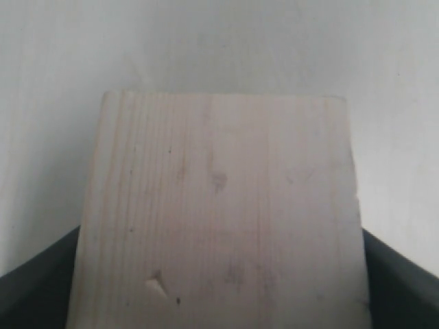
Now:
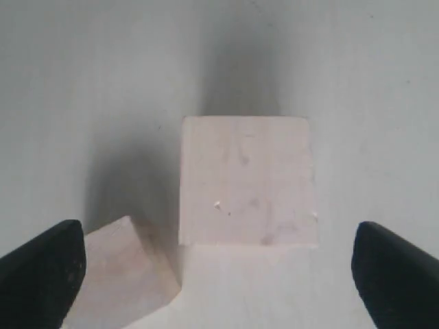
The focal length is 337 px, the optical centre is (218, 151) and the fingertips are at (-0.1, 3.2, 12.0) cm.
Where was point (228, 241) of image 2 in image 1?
out of view
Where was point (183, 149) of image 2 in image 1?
[97, 156]
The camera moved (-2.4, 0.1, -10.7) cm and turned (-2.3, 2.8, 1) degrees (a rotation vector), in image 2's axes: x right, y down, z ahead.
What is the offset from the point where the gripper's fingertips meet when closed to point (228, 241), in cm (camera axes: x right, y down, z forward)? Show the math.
Match in image 1: out of view, so can't triangulate
Estimated depth ≈ 19.0 cm
Right of the camera = (x − centre x) × depth / focal length = (228 − 218) × 19.0 / 337 = 0.6 cm
Down from the camera = (y − centre y) × depth / focal length = (241 − 151) × 19.0 / 337 = 5.1 cm
Offset = (right, down, depth) − fingertips = (0.6, 5.1, 19.0) − (-0.1, 3.2, 12.0) = (0.7, 1.9, 7.0) cm
Between the fingers? no
